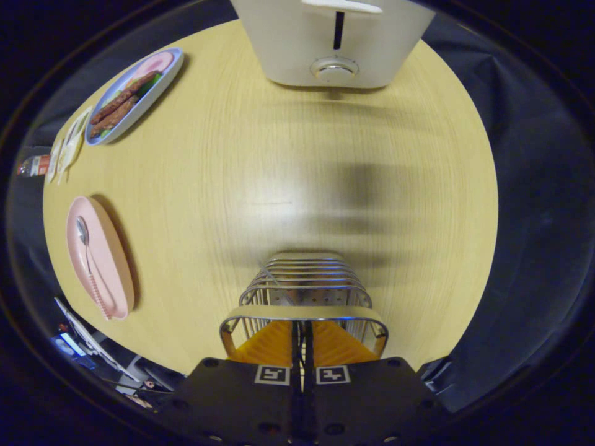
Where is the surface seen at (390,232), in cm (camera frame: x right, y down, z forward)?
(8.7, 1.0, 17.4)

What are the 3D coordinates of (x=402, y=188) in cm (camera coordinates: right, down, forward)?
(9.9, -3.8, 16.9)

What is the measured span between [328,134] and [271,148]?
5.6cm

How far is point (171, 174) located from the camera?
0.183 metres

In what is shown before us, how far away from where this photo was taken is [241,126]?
6.82 inches

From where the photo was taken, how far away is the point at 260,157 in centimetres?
17.6

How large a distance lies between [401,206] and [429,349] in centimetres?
24.6

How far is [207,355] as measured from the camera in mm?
192

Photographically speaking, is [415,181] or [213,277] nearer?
[415,181]

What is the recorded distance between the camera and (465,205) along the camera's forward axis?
164mm

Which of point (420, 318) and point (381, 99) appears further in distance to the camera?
point (420, 318)

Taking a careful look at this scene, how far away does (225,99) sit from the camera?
0.169m

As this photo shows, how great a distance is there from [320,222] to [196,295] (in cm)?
16.5

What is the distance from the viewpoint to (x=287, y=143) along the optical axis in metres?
0.173

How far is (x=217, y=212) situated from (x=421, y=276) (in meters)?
0.224

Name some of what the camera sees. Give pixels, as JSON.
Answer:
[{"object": "wire cutlery holder", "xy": [305, 291]}, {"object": "pink plate", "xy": [113, 266]}]

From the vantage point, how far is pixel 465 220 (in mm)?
165

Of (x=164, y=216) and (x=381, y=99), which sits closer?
(x=381, y=99)
